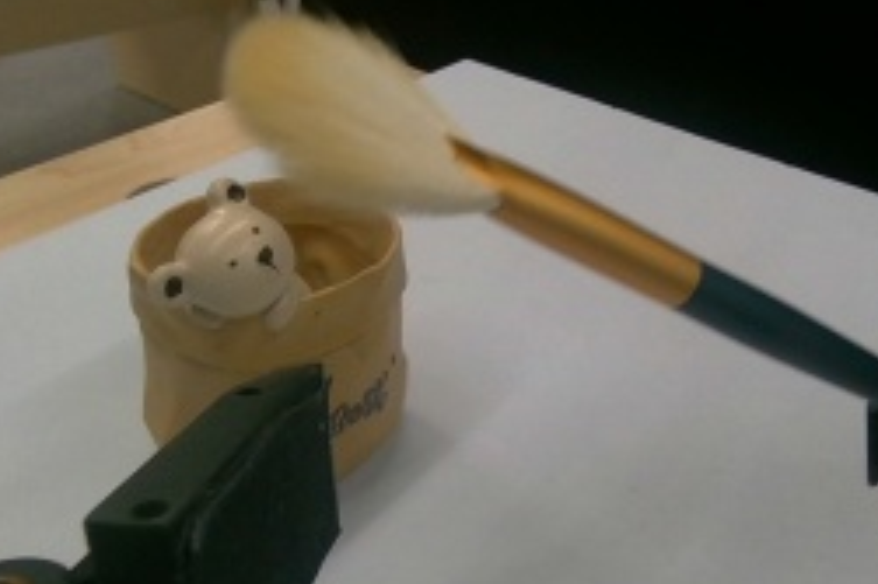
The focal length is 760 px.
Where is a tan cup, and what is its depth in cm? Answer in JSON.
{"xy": [344, 333], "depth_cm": 21.7}
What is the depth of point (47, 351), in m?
0.287
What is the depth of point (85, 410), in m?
0.268
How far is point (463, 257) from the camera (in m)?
0.367
